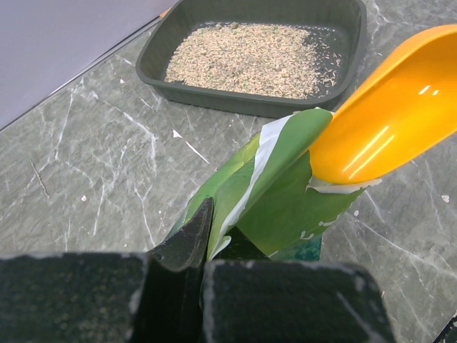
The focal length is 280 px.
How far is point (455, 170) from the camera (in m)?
0.351
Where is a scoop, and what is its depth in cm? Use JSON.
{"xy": [400, 113], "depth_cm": 16.7}
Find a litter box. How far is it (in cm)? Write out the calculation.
Pixel: (337, 21)
Opposite edges: (138, 59), (360, 59)
Span in the image = 360 - 138 = 222 px
Real span ≈ 35.5 cm
Depth = focal length · real span / span in the image = 280 · 35.5 / 222 = 44.8 cm
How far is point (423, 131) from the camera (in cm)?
16.4
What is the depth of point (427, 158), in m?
0.365
